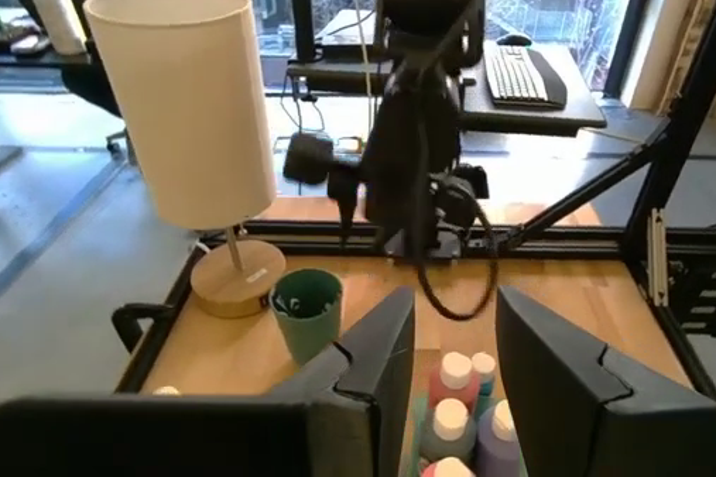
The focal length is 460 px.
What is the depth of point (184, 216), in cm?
54.8
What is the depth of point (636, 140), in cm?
293.3
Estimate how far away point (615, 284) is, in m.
0.748
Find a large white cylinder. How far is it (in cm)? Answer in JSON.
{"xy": [172, 30], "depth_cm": 41.3}
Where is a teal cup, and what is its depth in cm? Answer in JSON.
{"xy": [308, 292], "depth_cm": 57.5}
